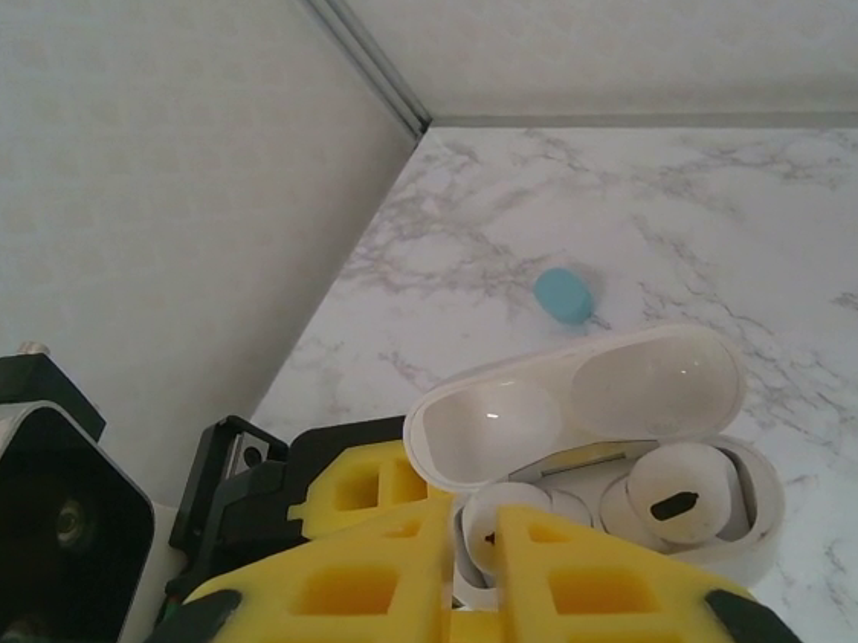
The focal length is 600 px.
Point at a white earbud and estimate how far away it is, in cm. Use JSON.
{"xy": [677, 503], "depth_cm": 9.6}
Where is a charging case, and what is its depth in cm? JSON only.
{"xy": [561, 419], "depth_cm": 10.5}
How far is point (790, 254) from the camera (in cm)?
48.5
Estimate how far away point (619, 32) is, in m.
0.585
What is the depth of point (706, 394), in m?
0.101
